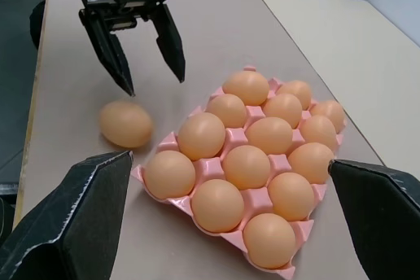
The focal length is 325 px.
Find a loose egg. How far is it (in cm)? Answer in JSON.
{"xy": [126, 124], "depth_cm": 27.5}
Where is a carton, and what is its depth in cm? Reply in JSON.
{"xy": [227, 135], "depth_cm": 28.9}
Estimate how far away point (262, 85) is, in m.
0.340
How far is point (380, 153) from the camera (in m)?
0.401
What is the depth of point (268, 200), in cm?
25.2
